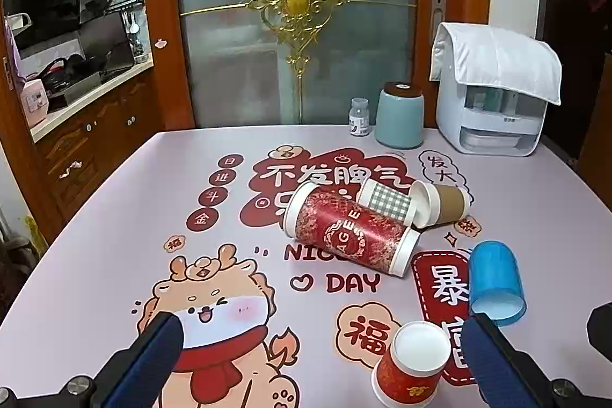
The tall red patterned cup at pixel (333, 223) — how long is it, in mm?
171 millimetres

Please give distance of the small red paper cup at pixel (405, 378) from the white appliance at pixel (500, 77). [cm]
61.7 centimetres

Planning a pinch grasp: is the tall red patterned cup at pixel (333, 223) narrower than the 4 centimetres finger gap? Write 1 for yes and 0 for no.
0

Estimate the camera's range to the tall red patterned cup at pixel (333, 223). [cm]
41.7 centimetres

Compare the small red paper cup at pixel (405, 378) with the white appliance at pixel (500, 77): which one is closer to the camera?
the small red paper cup

